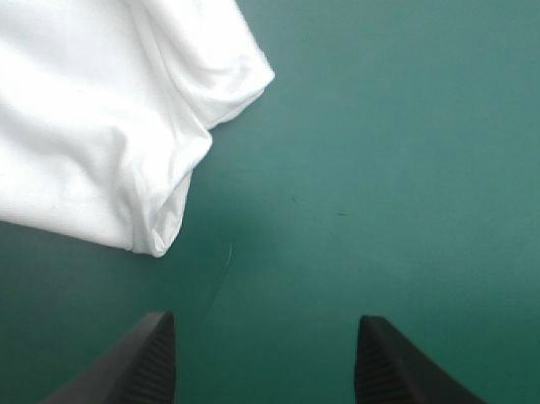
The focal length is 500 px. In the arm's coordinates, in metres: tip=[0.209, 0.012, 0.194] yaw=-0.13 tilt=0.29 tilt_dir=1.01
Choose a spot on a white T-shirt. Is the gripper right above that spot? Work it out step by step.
White T-shirt: at (81, 106)
Going straight down, the gripper lands at: (232, 263)
Error right in the picture ≈ -0.067 m
Error up in the picture ≈ 0.070 m
Picture right, in the arm's axes = (cos(yaw), sin(yaw)) = (cos(-0.13), sin(-0.13)) = (0.992, -0.130)
Picture up, in the arm's axes = (-sin(yaw), cos(yaw)) = (0.130, 0.992)
Move = error right · picture right + error up · picture up = -0.067 · (0.992, -0.130) + 0.070 · (0.130, 0.992) = (-0.057, 0.078) m
Target = tip + move = (0.209, 0.012) + (-0.057, 0.078) = (0.152, 0.090) m
Distance to move = √((-0.057)² + 0.078²) = 0.097 m
Lined up (within 0.02 m)? 0.097 ≥ 0.02, so no
